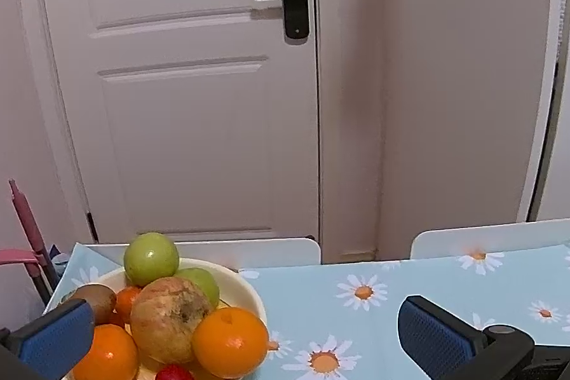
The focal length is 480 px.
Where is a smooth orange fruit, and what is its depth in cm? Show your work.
Position in the image: (232, 337)
Edges: (205, 368), (256, 316)
Size in pixels = sqrt((256 - 205)^2 + (368 - 316)^2) = 73 px
Actual size: about 5.5 cm
Distance = focal length * actual size / size in pixels = 480 * 5.5 / 73 = 36.2 cm
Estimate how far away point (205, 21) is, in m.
1.218
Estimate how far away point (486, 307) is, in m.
0.434
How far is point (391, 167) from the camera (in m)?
1.283
